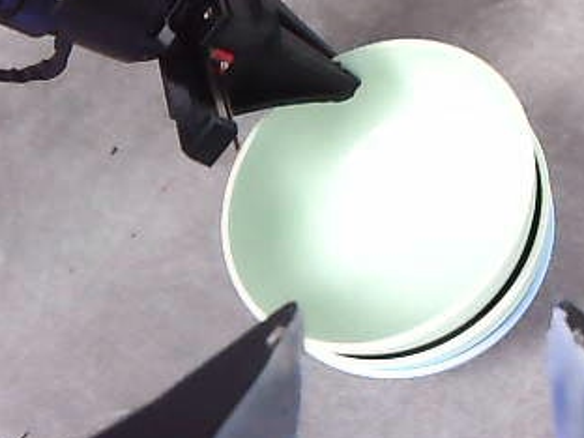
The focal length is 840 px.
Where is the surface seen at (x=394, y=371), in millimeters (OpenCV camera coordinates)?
(41, 62, 346)

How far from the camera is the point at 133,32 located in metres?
0.32

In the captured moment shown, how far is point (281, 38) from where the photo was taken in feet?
1.10

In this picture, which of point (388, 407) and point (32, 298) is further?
point (32, 298)

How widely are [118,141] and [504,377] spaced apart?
0.26m

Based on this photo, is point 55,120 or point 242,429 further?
point 55,120

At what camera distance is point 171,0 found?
0.32 m

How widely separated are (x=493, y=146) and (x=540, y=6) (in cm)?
14.6

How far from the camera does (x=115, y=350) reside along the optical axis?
454mm

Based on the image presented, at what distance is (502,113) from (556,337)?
0.738 feet

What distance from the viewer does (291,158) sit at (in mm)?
380

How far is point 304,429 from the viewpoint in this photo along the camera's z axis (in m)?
0.41

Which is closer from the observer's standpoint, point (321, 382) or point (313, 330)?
point (313, 330)

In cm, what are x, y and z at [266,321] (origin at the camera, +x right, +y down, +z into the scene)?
(-0.3, 1.4, 12.1)

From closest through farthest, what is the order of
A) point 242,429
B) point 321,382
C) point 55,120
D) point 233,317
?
point 242,429 < point 321,382 < point 233,317 < point 55,120

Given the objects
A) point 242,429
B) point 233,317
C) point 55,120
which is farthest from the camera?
point 55,120

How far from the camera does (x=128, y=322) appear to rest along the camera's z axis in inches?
18.04

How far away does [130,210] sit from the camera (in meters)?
0.48

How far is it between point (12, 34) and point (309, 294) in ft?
1.01

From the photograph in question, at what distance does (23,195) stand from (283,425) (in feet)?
1.38

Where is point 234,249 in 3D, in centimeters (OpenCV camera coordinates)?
(-2.3, 1.2, 35.4)

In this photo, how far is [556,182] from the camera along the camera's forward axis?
41.0 cm
